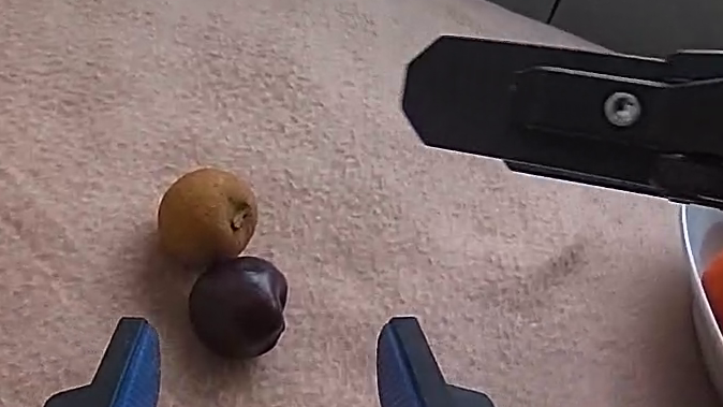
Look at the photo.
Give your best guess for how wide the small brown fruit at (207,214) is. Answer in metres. approx. 0.025 meters
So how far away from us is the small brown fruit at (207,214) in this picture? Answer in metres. approx. 0.159 meters
